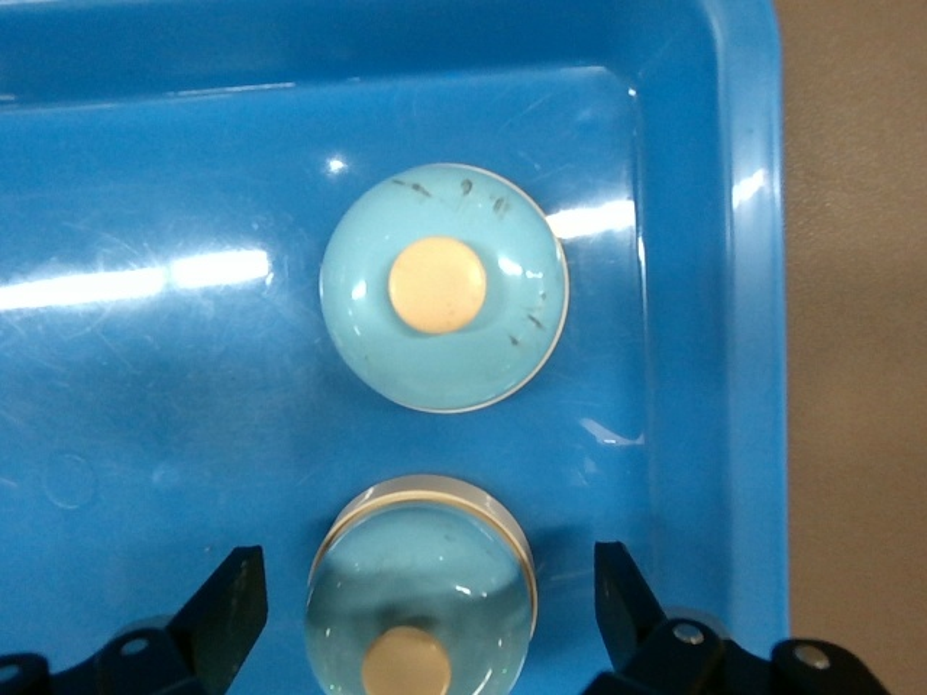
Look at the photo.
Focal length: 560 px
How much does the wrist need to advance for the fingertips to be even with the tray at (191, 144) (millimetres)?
About 7 mm along the axis.
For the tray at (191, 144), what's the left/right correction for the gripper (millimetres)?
Probably 66 mm to the left.
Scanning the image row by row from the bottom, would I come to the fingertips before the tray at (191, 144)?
Yes.
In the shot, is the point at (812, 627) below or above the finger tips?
In the shot, the point at (812, 627) is below the finger tips.
